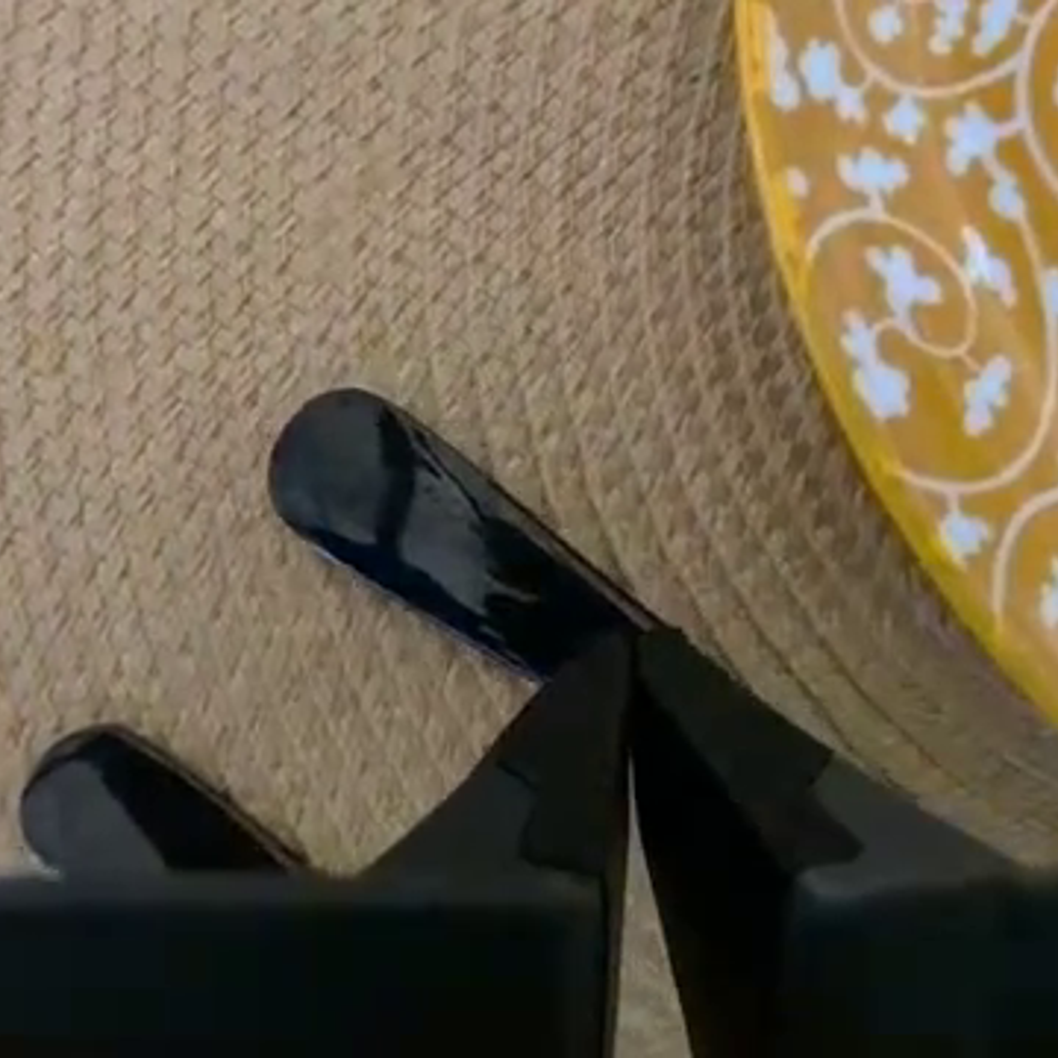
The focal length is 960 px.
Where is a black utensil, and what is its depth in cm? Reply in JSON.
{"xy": [427, 536], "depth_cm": 11.1}
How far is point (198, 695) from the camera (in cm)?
11.8
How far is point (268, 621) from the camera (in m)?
0.12
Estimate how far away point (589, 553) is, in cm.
11.2
